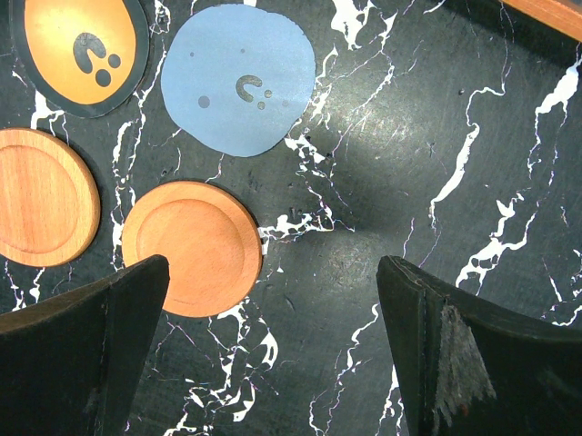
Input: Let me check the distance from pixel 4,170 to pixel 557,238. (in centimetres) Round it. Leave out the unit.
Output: 34
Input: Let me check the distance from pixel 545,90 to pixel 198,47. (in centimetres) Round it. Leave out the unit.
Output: 19
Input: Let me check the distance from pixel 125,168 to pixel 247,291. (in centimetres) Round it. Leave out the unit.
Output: 11
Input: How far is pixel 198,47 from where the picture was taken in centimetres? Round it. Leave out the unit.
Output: 20
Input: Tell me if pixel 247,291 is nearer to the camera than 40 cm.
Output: Yes
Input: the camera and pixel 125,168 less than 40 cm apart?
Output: Yes
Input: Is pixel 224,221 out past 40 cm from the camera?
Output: No
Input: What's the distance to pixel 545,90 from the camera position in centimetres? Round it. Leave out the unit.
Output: 19
